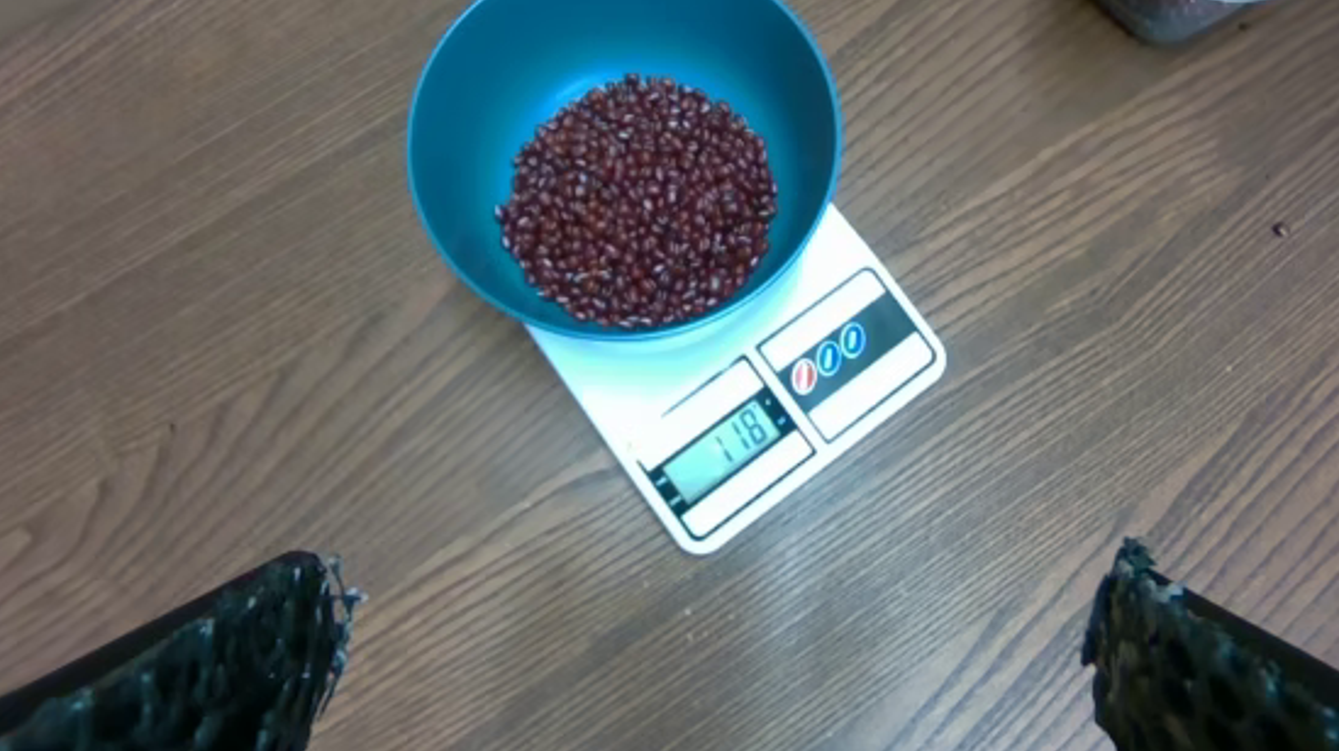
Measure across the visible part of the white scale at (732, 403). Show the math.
Physical size: about 15.0 cm
Opposite edges: (612, 448), (878, 262)
Size in pixels = sqrt((878 - 612)^2 + (448 - 262)^2) = 325 px
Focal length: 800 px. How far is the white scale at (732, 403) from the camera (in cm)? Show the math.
Depth = focal length * physical size / size in pixels = 800 * 15.0 / 325 = 36.9 cm
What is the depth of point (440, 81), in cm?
31.4
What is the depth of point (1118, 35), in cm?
43.4
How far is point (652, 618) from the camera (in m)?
0.35
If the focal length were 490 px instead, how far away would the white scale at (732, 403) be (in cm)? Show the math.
Depth = focal length * physical size / size in pixels = 490 * 15.0 / 325 = 22.6 cm
